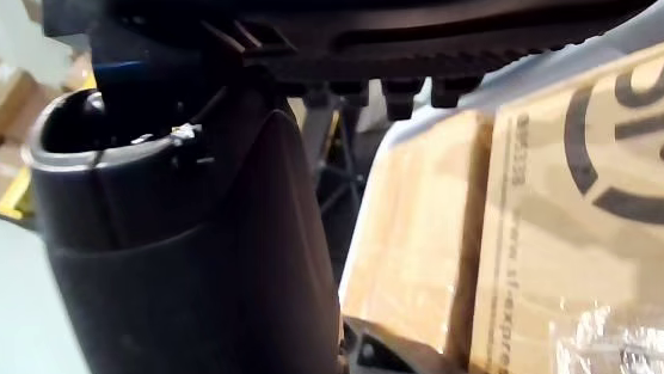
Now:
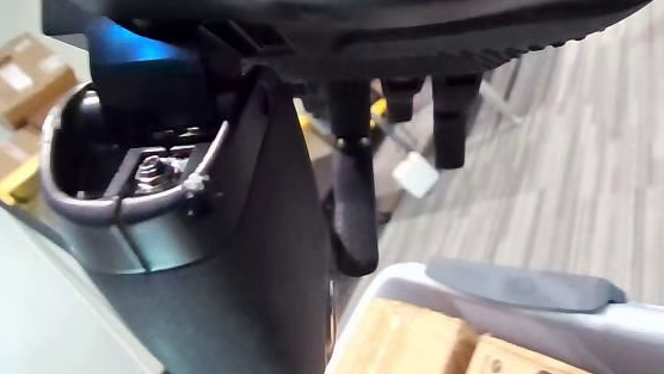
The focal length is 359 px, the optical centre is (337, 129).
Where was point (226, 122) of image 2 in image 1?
moved
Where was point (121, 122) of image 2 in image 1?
moved
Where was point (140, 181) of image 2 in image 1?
moved
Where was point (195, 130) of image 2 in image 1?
moved
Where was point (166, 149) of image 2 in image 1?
moved
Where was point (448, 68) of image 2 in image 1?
on the gripper
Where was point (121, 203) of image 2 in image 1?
on the gripper
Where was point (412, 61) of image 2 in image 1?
on the gripper
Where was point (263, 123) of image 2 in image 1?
moved
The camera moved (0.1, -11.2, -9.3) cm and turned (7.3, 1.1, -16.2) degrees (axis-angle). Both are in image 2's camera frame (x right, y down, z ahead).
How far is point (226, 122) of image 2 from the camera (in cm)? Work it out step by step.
Match in image 1: it moved, so can't triangulate
Depth by eye: about 5.7 cm
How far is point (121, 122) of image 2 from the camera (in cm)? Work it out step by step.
Match in image 1: it moved, so can't triangulate
Depth by eye: about 5.9 cm
